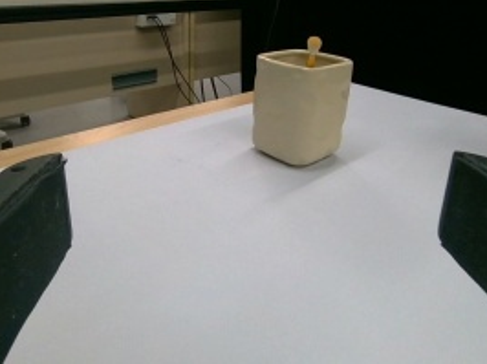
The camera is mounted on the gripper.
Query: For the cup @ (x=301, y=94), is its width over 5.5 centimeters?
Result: yes
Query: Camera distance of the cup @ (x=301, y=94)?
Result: 38.4 centimeters or so.
